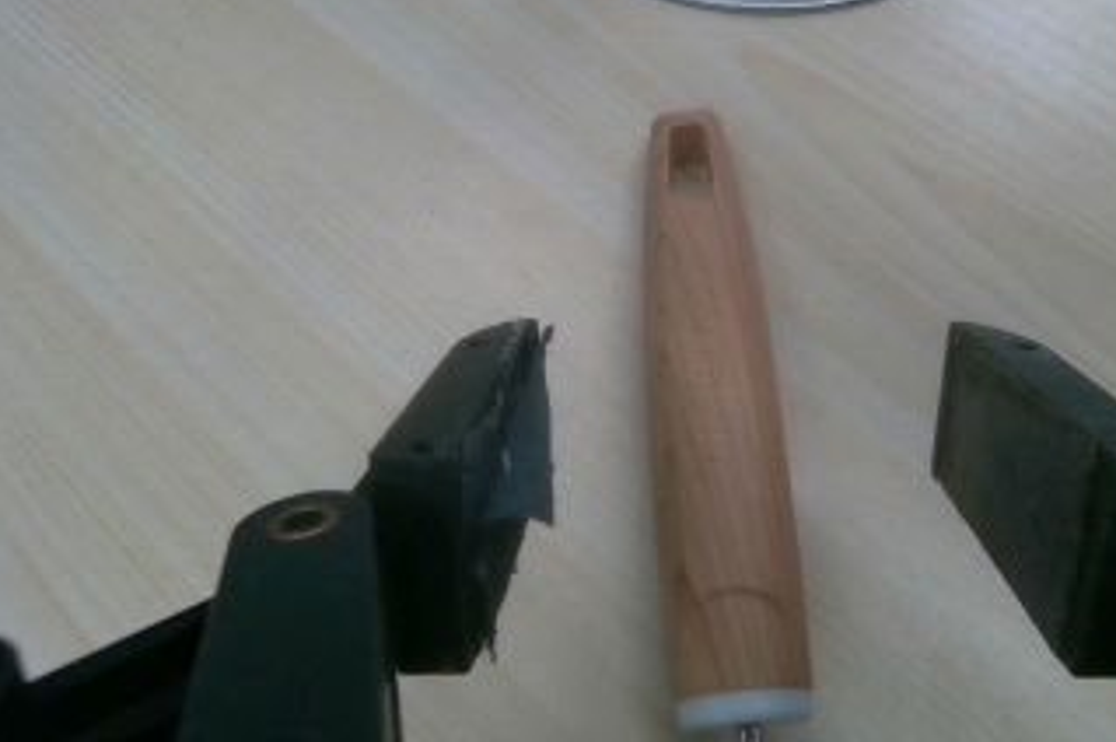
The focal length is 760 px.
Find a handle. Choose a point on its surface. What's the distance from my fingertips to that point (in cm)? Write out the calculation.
Where the fingertips would meet: pixel (730, 366), depth ≈ 11.2 cm
Handle: pixel (725, 516), depth ≈ 11.9 cm
Ahead = object depth - fingertip depth = 11.9 - 11.2 = 0.7 cm
Right of the fingertips ≈ 0.0 cm
Down from the fingertips ≈ 2.4 cm
Straight-line distance = √(ahead² + right² + down²) = √(0.7² + 0.0² + 2.4²) = 2.5 cm
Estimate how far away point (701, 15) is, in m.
0.20
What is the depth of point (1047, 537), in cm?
7.8
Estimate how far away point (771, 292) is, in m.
0.17
